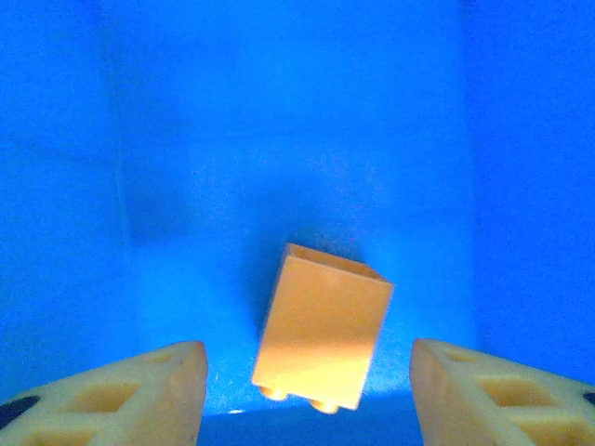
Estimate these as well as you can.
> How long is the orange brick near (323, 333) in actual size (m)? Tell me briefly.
Taking its longest dimension, the orange brick near (323, 333) measures about 0.046 m.
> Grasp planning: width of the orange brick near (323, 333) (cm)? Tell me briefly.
The width of the orange brick near (323, 333) is 3.2 cm.
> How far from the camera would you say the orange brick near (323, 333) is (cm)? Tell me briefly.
The camera is separated from the orange brick near (323, 333) by 10.3 cm.
